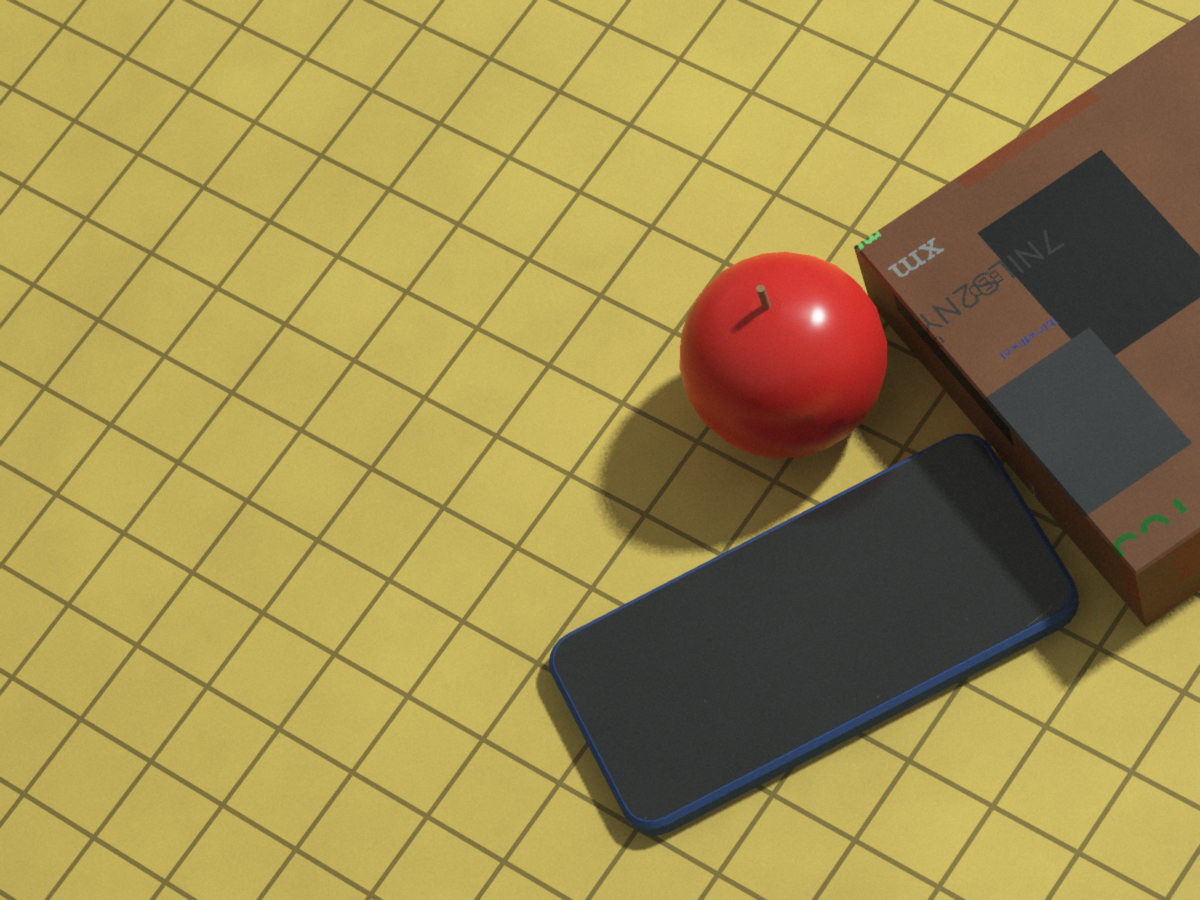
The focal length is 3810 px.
### Is the phone at (811, 633) at less than 60 in from the camera? (Y/N)
Y

### what is distance of the spot at (411, 110) to the camera
Roughly is fine.
49 in

### If you measured straight from the phone at (811, 633) to the spot at (1121, 160) with a ruler, what would you get? Roughly is fine.
7 in

### Tell me how far into the scene the spot at (981, 659) sits, measured from the camera. Roughly is fine.
43 in

### The spot at (35, 172) vs the spot at (1128, 691): is the first one nearer the camera? (Y/N)
N

